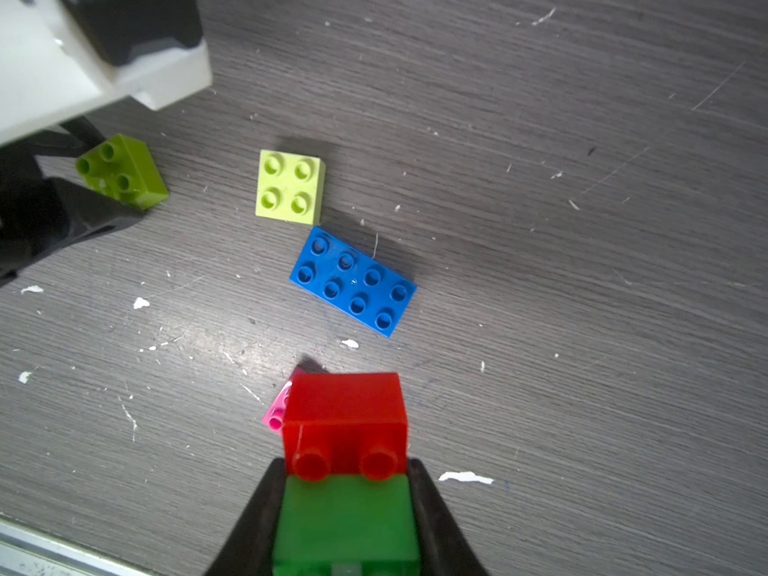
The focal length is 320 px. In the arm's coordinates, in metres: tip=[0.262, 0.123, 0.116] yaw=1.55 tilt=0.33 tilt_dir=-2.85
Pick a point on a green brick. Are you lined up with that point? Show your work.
Green brick: at (345, 519)
Going straight down, the gripper lands at: (376, 351)
Error right in the image ≈ 0.000 m
Error up in the image ≈ 0.006 m, after correcting for the viewing angle (in raw pixels, the point is below the landing spot)
Image right, in the arm's axes = (cos(yaw), sin(yaw)) = (cos(1.55), sin(1.55)) = (0.021, 1.000)
Image up, in the arm's axes = (-sin(yaw), cos(yaw)) = (-1.000, 0.021)
Move = error right * image right + error up * image up = 0.000 * (0.021, 1.000) + 0.006 * (-1.000, 0.021) = (-0.006, 0.000) m
Target = tip + move = (0.262, 0.123) + (-0.006, 0.000) = (0.256, 0.123) m
Length of the move = sqrt((-0.006)^2 + 0.000^2) = 0.006 m
Lined up (within 0.02 m)? 0.006 < 0.02, so yes
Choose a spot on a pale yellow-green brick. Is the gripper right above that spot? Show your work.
Pale yellow-green brick: at (291, 186)
Going straight down, the gripper lands at: (376, 351)
Error right in the image ≈ -0.044 m
Error up in the image ≈ 0.089 m
Image right, in the arm's axes = (cos(yaw), sin(yaw)) = (cos(1.55), sin(1.55)) = (0.021, 1.000)
Image up, in the arm's axes = (-sin(yaw), cos(yaw)) = (-1.000, 0.021)
Move = error right * image right + error up * image up = -0.044 * (0.021, 1.000) + 0.089 * (-1.000, 0.021) = (-0.090, -0.042) m
Target = tip + move = (0.262, 0.123) + (-0.090, -0.042) = (0.172, 0.081) m
Length of the move = sqrt((-0.090)^2 + (-0.042)^2) = 0.099 m
Lined up (within 0.02 m)? 0.099 >= 0.02, so no
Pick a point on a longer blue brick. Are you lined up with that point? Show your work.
Longer blue brick: at (352, 280)
Going straight down, the gripper lands at: (376, 351)
Error right in the image ≈ -0.013 m
Error up in the image ≈ 0.044 m
Image right, in the arm's axes = (cos(yaw), sin(yaw)) = (cos(1.55), sin(1.55)) = (0.021, 1.000)
Image up, in the arm's axes = (-sin(yaw), cos(yaw)) = (-1.000, 0.021)
Move = error right * image right + error up * image up = -0.013 * (0.021, 1.000) + 0.044 * (-1.000, 0.021) = (-0.044, -0.012) m
Target = tip + move = (0.262, 0.123) + (-0.044, -0.012) = (0.218, 0.111) m
Length of the move = sqrt((-0.044)^2 + (-0.012)^2) = 0.046 m
Lined up (within 0.02 m)? 0.046 >= 0.02, so no
